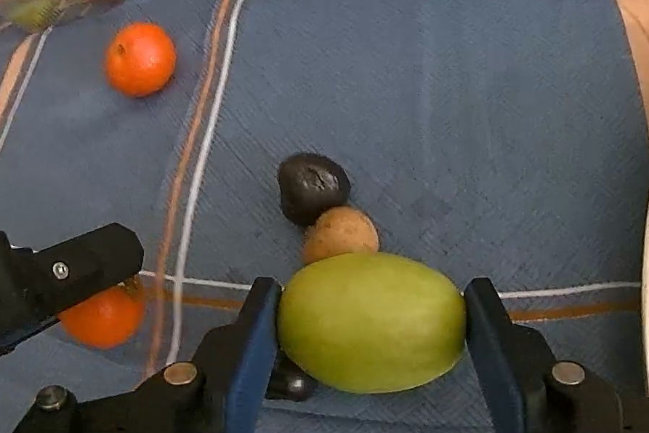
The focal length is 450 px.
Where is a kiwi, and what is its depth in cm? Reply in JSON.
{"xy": [340, 233], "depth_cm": 14.0}
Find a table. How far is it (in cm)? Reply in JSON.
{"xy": [444, 82], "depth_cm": 17.6}
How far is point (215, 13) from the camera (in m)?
0.23
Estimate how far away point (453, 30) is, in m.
0.18
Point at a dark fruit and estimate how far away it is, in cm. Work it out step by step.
Pixel: (313, 186)
Endpoints: (279, 203), (340, 166)
Size in pixels = sqrt((340 - 279)**2 + (203 - 166)**2) = 71 px
Real size ~ 2.6 cm
Distance from the camera = focal length * real size / size in pixels = 450 * 2.6 / 71 = 16.5 cm
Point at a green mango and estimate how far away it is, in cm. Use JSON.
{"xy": [371, 322], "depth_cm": 10.0}
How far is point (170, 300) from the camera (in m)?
0.16
